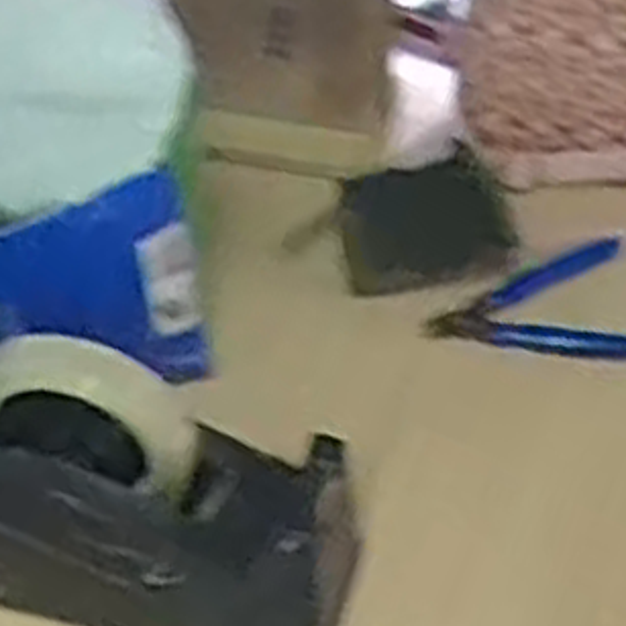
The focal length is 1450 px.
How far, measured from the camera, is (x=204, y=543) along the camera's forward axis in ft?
1.98

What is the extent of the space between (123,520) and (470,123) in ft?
1.33

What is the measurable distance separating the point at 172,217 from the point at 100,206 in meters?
0.05

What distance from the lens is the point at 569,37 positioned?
0.84 meters

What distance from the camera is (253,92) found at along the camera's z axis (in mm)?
889

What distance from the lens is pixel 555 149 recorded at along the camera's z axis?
892 millimetres

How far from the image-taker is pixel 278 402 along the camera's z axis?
2.473ft

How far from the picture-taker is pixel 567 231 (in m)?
0.84

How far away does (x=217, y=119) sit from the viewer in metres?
0.88

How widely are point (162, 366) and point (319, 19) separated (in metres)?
0.25

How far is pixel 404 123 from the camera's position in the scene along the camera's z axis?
93.7 centimetres

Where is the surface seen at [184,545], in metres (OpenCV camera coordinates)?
(-0.054, 0.097, 0.600)

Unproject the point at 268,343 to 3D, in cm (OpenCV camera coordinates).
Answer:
(-2.4, 1.6, 77.2)

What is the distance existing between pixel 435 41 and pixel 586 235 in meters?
0.20

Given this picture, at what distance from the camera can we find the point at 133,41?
2.618 feet

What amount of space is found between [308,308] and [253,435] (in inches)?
3.57

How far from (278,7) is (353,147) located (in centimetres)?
10.6

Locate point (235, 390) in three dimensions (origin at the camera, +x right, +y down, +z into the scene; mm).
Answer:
(-40, 40, 755)
